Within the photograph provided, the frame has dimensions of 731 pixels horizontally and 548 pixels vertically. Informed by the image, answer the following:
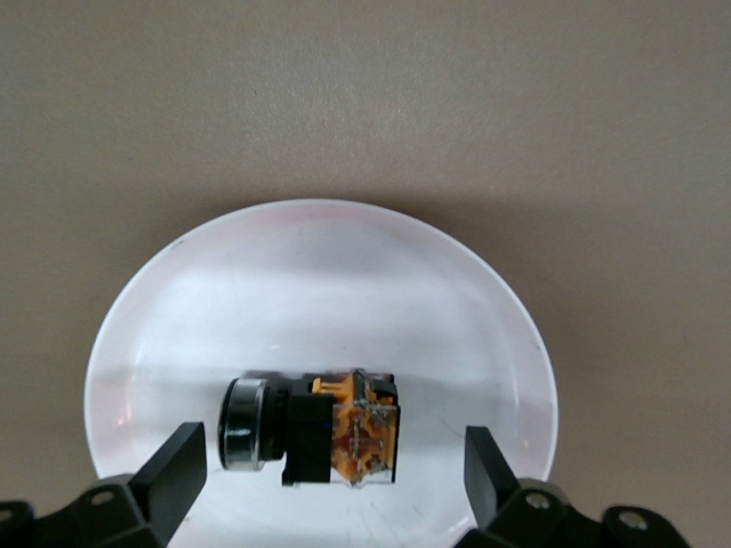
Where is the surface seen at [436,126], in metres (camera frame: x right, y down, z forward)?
(0.025, -0.055, 0.163)

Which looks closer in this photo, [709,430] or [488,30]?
[488,30]

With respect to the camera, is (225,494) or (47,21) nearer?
(47,21)

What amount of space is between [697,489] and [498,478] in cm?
14.3

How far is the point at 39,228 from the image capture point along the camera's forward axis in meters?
0.172

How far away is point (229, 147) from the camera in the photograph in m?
0.165

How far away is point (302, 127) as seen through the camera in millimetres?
163

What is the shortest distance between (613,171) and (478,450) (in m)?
0.115

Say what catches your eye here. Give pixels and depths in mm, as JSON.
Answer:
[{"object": "pink plate", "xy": [171, 309], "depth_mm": 173}]

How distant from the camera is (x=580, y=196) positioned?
0.168m

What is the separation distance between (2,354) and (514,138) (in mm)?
225

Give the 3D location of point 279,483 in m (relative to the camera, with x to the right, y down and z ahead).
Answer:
(-0.040, 0.093, 0.196)

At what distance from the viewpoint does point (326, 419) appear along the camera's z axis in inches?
6.40

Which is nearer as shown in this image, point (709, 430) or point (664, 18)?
point (664, 18)

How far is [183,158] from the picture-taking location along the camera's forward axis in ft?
0.544

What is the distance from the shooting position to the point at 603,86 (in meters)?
0.159

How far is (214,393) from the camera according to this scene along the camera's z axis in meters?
0.186

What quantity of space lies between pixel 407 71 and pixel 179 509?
0.162 meters
